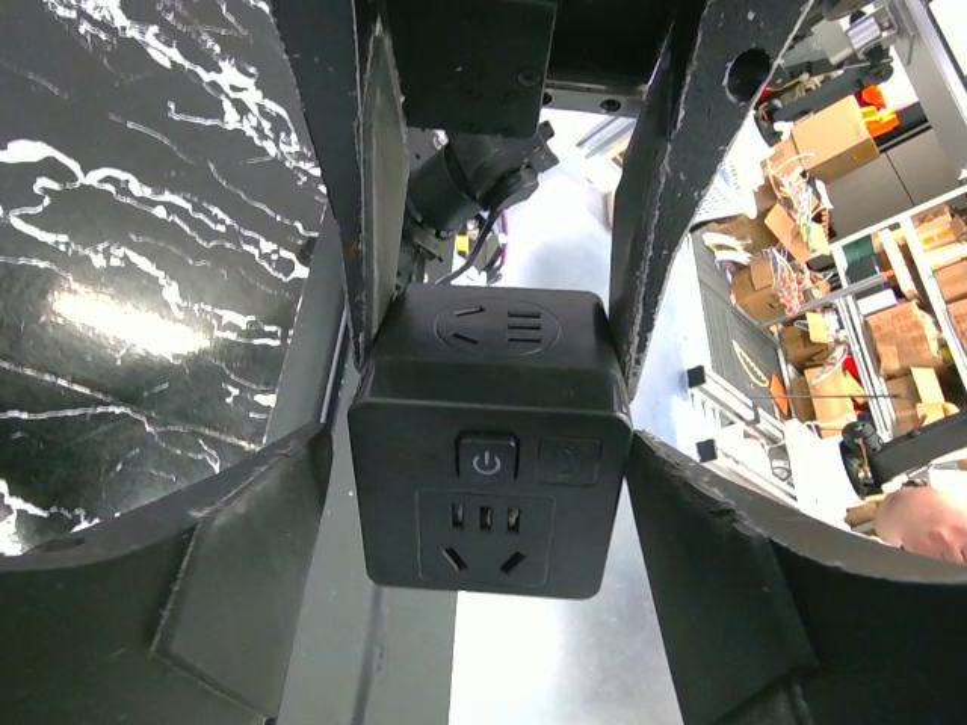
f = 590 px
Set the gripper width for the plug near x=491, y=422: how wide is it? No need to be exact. I'd say 2 inches.
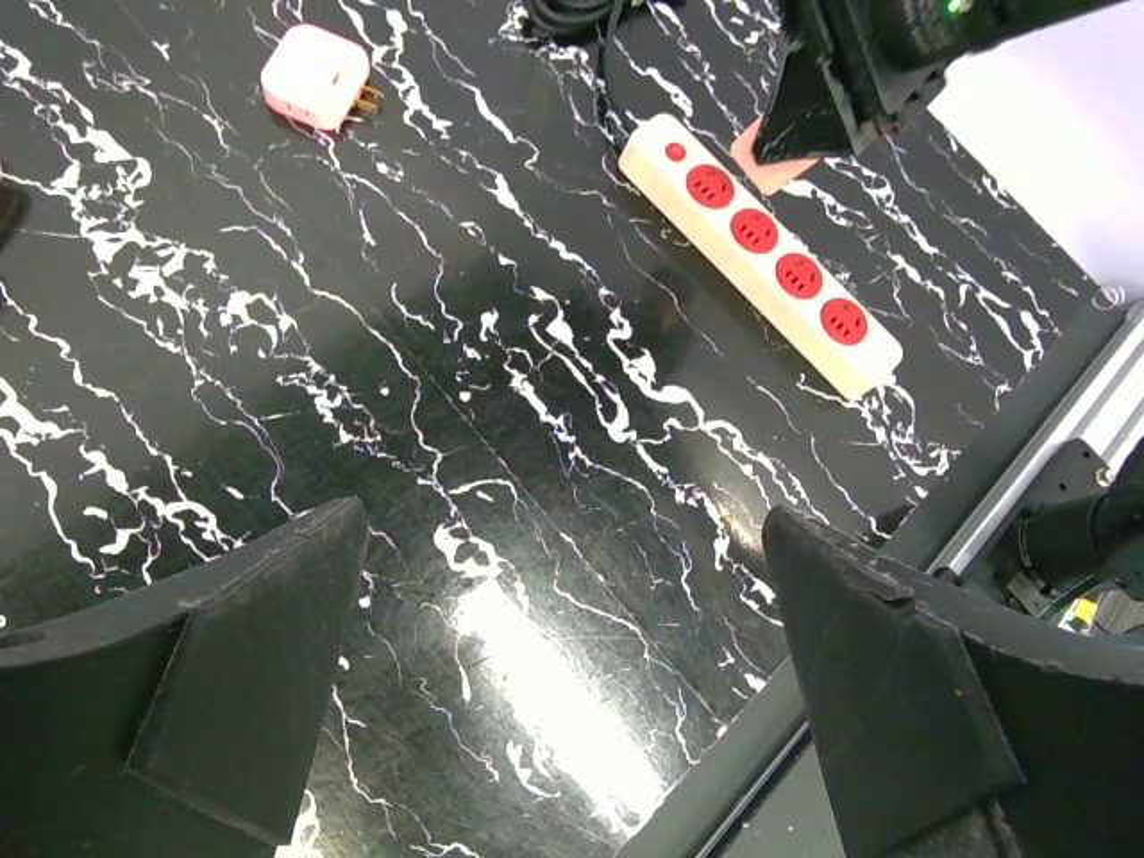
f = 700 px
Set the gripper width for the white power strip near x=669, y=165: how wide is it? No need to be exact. I'd say 2 inches.
